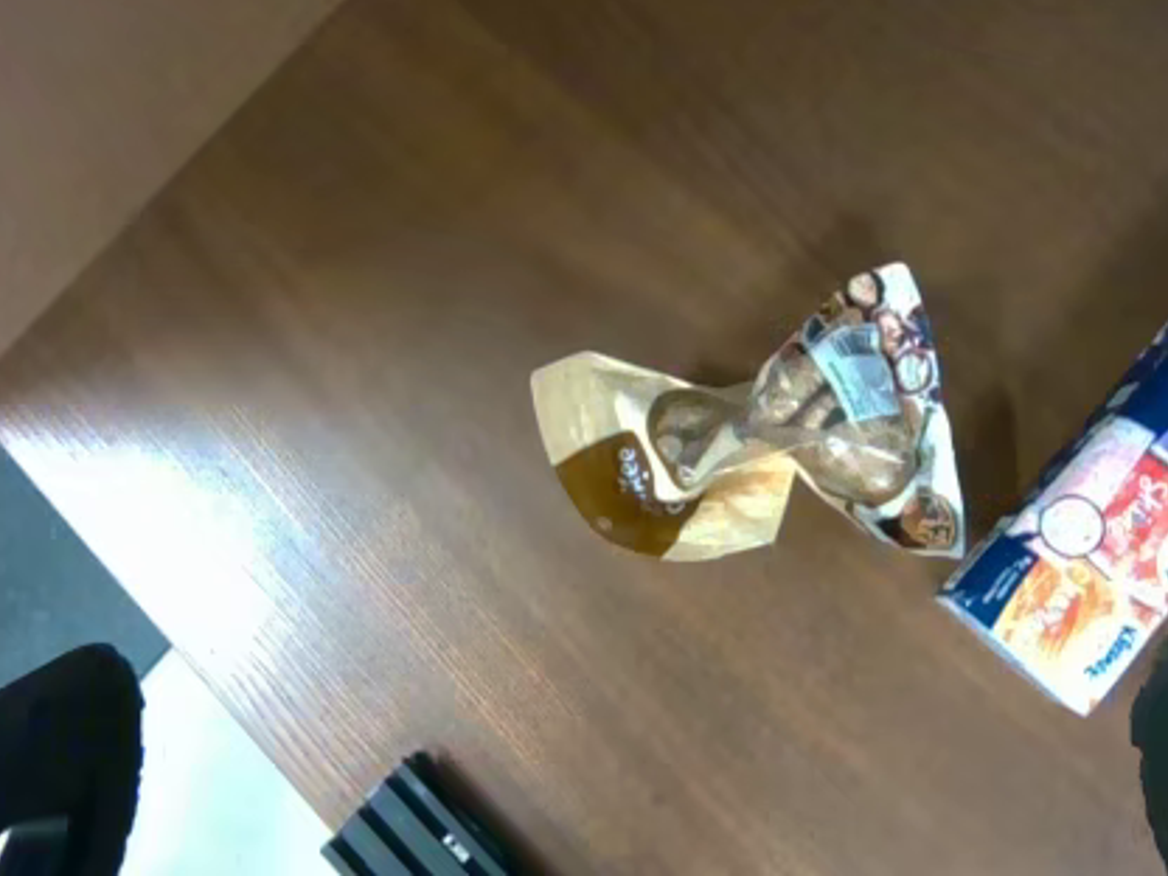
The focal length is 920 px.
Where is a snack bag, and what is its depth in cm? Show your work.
Location: (675, 456)
Edges: (580, 508), (941, 405)
Size in pixels = sqrt((941 - 580)^2 + (508 - 405)^2) = 375 px
Actual size: about 17.9 cm
Depth = focal length * actual size / size in pixels = 920 * 17.9 / 375 = 43.9 cm
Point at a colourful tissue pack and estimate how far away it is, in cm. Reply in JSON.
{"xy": [1068, 585], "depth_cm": 39.2}
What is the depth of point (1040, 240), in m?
0.486
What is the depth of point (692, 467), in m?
0.435
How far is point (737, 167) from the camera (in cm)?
51.6
